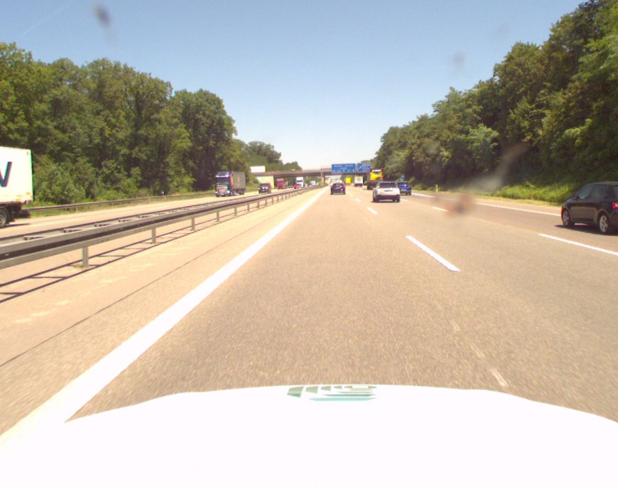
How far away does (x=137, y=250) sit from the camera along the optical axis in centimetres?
1296

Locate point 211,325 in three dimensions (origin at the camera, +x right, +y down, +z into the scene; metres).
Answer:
(-1.02, 0.84, 6.05)

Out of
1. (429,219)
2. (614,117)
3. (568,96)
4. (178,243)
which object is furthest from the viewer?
(568,96)

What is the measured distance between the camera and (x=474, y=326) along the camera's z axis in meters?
5.82

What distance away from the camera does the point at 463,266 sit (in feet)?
31.8

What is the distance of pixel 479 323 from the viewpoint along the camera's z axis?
5.86 metres

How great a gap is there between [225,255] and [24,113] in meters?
73.9

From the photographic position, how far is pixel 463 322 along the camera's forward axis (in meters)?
6.01

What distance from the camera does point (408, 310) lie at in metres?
6.58

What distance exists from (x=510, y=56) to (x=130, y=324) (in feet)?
199

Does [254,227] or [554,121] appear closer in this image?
[254,227]

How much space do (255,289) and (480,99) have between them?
67.6 m

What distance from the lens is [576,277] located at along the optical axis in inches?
334

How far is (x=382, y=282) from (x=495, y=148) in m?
66.2

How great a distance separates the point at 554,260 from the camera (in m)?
10.3

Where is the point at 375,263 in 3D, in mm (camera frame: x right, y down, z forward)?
(1267, 318, 10334)

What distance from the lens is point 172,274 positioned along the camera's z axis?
30.9 ft

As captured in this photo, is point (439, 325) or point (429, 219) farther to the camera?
point (429, 219)

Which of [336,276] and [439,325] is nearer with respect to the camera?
[439,325]

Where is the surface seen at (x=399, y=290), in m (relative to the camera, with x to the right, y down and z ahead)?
(1.27, 0.60, 7.65)

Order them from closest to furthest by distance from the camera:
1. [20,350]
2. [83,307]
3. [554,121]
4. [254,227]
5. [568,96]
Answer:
[20,350] → [83,307] → [254,227] → [568,96] → [554,121]

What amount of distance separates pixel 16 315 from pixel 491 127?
66.0m

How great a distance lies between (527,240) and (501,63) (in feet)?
197
